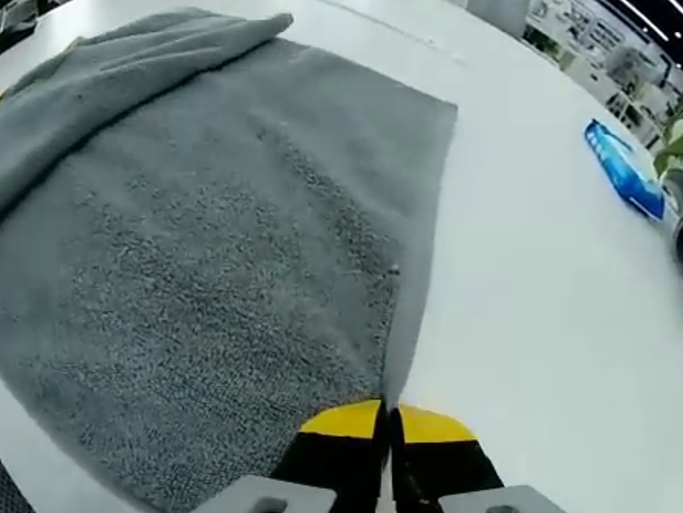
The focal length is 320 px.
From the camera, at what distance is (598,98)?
5.410 ft

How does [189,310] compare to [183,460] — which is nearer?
[183,460]

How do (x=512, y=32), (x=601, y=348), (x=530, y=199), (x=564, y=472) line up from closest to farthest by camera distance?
(x=564, y=472)
(x=601, y=348)
(x=530, y=199)
(x=512, y=32)

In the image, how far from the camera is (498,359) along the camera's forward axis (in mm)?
140

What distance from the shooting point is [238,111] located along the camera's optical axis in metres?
0.173

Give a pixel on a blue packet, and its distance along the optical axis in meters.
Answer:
[625, 166], 0.300 meters

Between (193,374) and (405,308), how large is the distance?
3.54 inches

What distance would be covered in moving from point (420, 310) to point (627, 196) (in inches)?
15.29

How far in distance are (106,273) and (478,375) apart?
0.168 m

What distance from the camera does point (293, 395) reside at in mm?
106

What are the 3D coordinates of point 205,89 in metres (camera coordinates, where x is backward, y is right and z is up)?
(-0.181, -0.093, 0.109)

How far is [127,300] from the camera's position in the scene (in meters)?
0.104

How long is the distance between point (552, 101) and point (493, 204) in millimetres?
395

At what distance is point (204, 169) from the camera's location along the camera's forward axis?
144mm

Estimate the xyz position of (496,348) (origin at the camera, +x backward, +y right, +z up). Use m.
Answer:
(-0.143, 0.076, -0.047)

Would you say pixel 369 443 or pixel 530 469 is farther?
pixel 530 469

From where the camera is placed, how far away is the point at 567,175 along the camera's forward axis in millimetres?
271

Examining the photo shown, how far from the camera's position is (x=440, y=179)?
191 millimetres

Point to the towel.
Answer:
(187,244)
